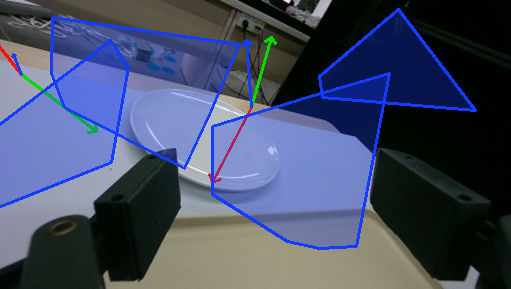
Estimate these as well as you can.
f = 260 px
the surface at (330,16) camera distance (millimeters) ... 1240
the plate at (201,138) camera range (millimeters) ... 354
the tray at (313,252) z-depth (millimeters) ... 287
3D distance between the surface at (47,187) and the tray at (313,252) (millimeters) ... 258
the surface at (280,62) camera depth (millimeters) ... 1718
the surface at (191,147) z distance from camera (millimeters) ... 329
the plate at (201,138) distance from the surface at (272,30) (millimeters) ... 1405
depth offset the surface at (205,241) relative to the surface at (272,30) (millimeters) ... -1339
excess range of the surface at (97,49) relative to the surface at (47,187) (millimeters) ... 1552
